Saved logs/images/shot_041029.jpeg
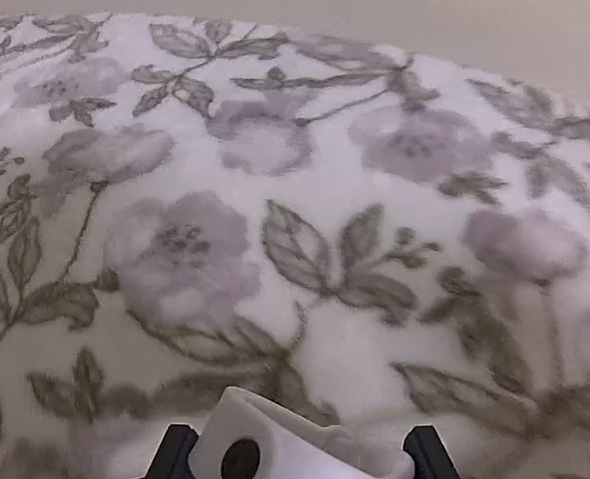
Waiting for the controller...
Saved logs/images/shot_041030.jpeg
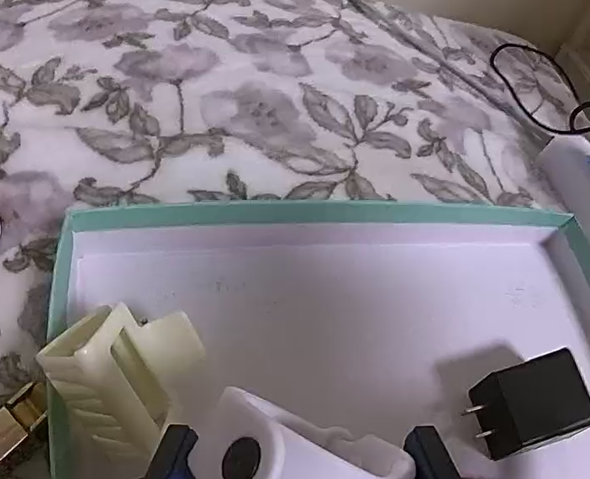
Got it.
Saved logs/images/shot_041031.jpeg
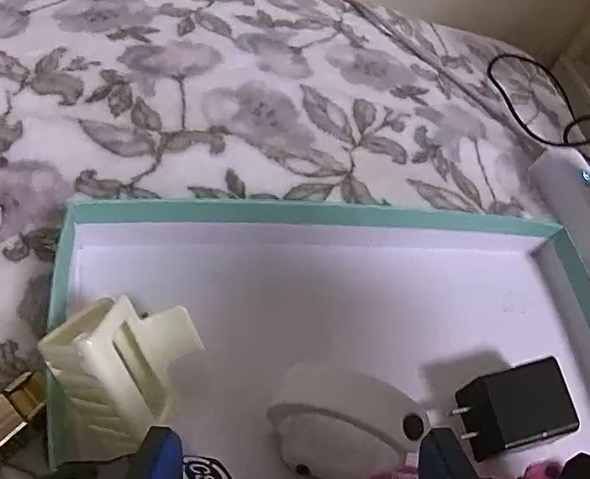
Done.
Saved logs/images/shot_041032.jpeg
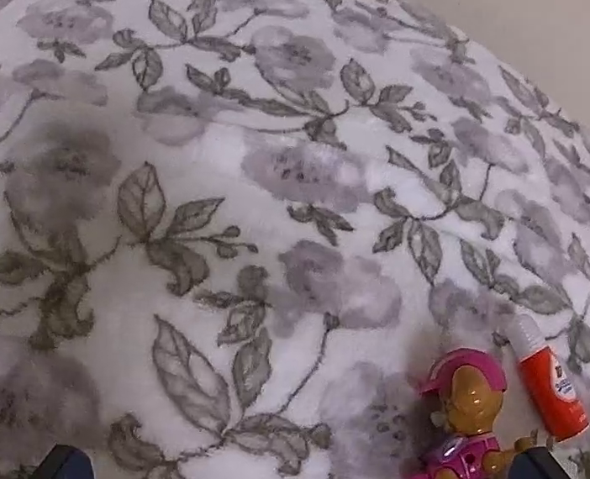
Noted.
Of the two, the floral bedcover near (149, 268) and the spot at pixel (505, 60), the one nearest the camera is the floral bedcover near (149, 268).
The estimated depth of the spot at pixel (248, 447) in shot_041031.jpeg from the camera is 19.8 cm.
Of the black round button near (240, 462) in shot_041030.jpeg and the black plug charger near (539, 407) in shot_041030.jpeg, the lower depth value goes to the black round button.
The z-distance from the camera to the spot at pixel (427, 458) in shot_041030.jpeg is 9.8 cm.
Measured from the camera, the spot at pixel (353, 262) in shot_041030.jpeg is 26.3 cm away.
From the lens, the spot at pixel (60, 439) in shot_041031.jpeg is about 15.5 cm away.
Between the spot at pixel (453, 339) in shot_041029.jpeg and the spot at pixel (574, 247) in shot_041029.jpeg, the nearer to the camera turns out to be the spot at pixel (453, 339) in shot_041029.jpeg.
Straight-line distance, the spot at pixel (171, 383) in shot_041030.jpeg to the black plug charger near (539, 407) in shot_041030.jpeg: 16.0 cm.
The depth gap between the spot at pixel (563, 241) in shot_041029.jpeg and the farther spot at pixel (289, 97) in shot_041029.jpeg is 5.1 cm.
